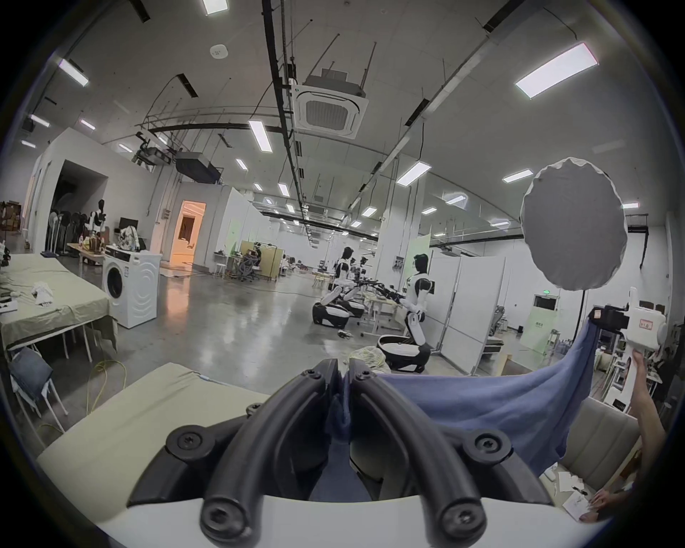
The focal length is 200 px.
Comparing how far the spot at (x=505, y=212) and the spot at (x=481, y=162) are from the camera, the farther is the spot at (x=505, y=212).
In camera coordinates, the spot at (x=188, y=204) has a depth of 5.81m.
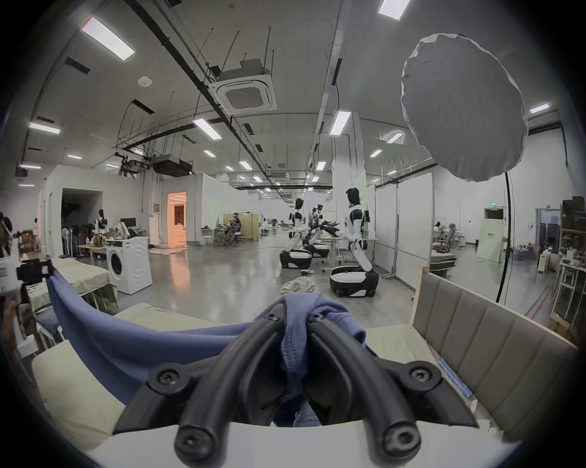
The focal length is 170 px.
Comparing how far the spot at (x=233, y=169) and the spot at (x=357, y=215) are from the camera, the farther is the spot at (x=233, y=169).
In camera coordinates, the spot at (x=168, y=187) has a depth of 6.47m.
